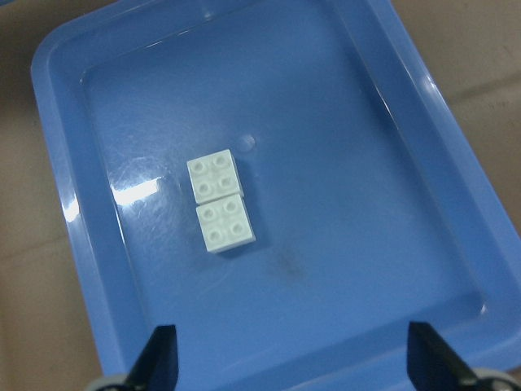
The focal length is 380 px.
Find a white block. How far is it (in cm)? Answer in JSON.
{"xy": [223, 217], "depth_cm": 25.7}
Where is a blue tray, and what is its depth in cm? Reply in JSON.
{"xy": [384, 230], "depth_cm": 26.2}
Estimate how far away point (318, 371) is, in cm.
24.7
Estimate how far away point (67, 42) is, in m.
0.296
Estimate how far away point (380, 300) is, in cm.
25.3
